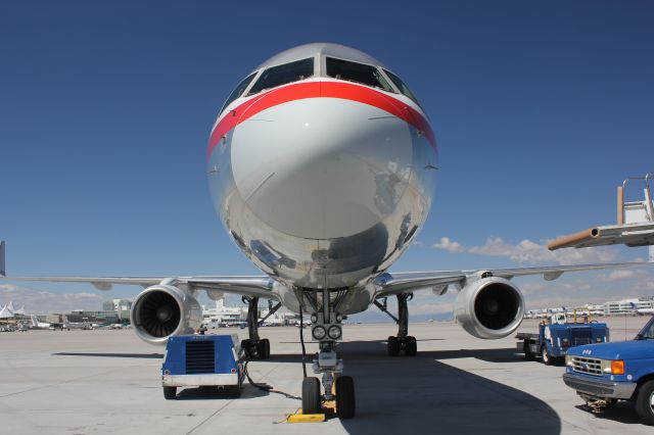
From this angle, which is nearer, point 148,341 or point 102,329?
point 148,341

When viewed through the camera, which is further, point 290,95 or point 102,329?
point 102,329

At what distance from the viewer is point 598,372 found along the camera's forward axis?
6891mm

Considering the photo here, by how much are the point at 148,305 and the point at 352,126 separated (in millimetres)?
8606

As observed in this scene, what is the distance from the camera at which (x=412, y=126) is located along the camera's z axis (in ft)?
15.9

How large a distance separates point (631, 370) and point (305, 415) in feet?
12.5

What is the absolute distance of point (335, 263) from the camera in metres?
5.35

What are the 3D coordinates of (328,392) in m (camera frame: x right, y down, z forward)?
(0.02, 2.04, 6.60)

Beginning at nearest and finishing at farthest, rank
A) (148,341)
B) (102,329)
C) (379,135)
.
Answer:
1. (379,135)
2. (148,341)
3. (102,329)

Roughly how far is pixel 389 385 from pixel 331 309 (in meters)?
3.46

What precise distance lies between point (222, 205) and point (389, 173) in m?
1.61

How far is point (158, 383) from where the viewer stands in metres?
11.0

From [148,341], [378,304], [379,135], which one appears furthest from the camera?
[378,304]

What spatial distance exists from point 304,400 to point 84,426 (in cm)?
267

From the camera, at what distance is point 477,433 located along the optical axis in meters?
5.98

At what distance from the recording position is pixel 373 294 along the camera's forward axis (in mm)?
12211

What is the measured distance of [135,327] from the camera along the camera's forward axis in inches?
442

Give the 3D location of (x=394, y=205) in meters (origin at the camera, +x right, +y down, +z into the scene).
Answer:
(0.57, -0.10, 4.75)

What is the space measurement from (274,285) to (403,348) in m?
5.11

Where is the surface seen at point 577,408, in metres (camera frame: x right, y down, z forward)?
(3.23, 2.47, 7.32)

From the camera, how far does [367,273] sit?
5.94 metres

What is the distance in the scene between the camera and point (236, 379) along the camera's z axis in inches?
357

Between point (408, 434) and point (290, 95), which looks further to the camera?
point (408, 434)
